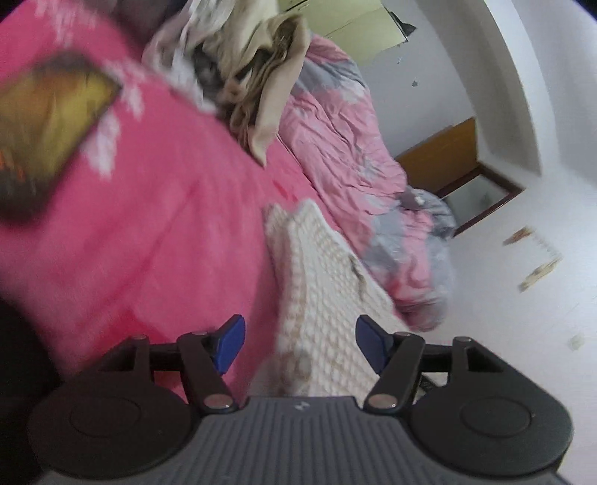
Is it the case that the spot at pixel (518, 290) is closer to the camera than the spot at pixel (314, 96)? Yes or no?
No.

Determine the distance from the spot at pixel (519, 293) to the spot at pixel (402, 76). [m]
2.20 metres

How much further from the camera does the spot at pixel (519, 133) appear to be than the spot at pixel (493, 266)? [m]
My estimate is 0.36 metres.

Which is nearer in depth, the spot at pixel (307, 41) or the spot at pixel (519, 293)?
The spot at pixel (307, 41) is in front.

Measure the straight-line distance from the spot at pixel (314, 96) to the spot at pixel (493, 266). [m]
I'd say 1.85 metres.

How far apart are the spot at pixel (519, 133) and the spot at pixel (518, 290) in real space, point to point? [m]
The distance is about 1.94 metres.

For this image, determine the depth of the spot at pixel (402, 76). [m]
Roughly 2.18 metres from the viewpoint.

